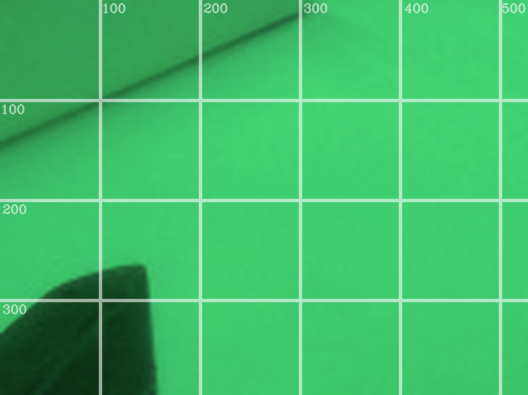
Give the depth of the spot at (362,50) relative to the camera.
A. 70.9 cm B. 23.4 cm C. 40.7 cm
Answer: C
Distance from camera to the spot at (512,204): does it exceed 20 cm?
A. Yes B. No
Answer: A
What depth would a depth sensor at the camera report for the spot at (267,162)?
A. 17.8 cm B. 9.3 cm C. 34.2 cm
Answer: C
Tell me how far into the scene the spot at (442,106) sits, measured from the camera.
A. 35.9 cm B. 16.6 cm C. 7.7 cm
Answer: A
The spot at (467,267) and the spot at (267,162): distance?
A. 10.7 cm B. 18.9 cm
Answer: A
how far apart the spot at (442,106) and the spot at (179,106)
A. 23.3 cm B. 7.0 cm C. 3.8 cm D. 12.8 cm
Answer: D
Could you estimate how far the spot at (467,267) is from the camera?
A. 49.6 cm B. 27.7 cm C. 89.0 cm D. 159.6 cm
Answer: B
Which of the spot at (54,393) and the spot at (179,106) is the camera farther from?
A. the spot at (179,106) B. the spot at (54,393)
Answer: A
